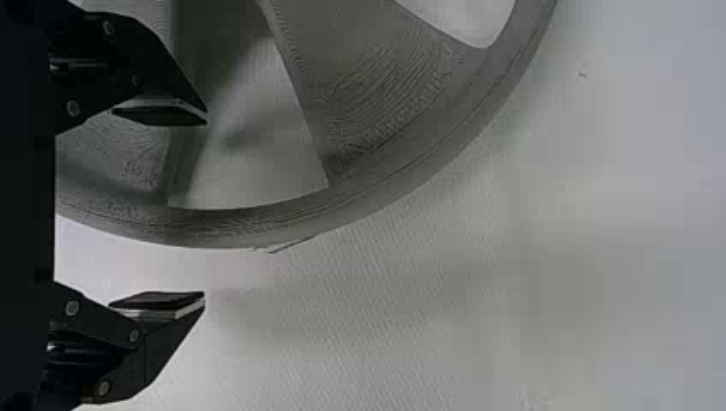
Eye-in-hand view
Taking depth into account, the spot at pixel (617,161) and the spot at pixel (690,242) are 0.053 m apart.
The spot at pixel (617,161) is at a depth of 0.182 m.
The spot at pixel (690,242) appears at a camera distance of 0.180 m.
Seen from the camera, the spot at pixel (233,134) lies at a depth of 0.186 m.
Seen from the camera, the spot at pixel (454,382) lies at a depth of 0.181 m.
